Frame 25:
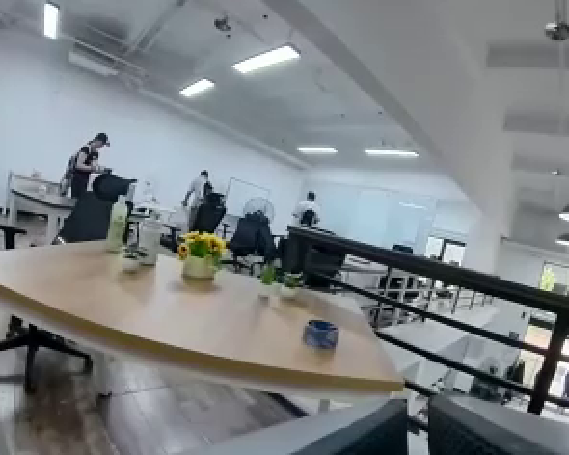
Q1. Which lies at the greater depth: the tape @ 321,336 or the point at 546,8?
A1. It's the point at 546,8.

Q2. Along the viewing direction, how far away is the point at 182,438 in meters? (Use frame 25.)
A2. About 1.3 meters.

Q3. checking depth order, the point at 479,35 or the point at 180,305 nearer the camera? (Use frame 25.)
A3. The closer one is the point at 180,305.

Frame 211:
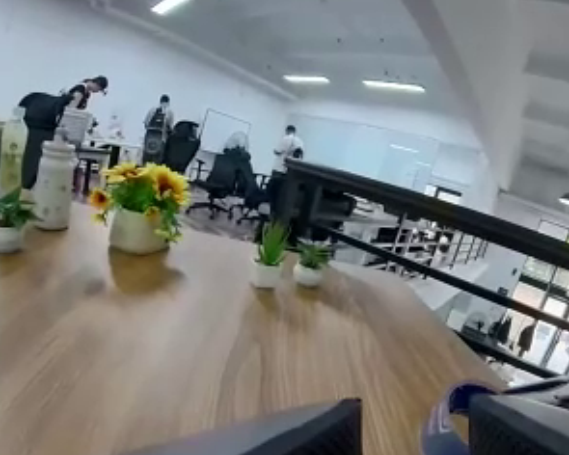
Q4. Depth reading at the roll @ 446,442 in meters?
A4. Estimated at 0.2 meters.

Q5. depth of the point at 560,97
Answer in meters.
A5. Estimated at 2.9 meters.

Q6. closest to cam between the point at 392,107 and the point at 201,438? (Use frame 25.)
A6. Pretty sure it's the point at 201,438.

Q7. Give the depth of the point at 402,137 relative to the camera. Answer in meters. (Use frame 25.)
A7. Roughly 5.5 meters.

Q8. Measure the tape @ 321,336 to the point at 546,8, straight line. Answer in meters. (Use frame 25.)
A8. Looks like 3.5 meters.

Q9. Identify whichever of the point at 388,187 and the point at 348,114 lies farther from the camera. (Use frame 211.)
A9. I think the point at 348,114.

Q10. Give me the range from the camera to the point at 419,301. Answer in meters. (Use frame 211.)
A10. The depth is 0.6 meters.

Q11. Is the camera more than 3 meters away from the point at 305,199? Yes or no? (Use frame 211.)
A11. no

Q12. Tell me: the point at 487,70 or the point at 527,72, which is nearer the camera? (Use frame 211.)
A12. That's the point at 487,70.

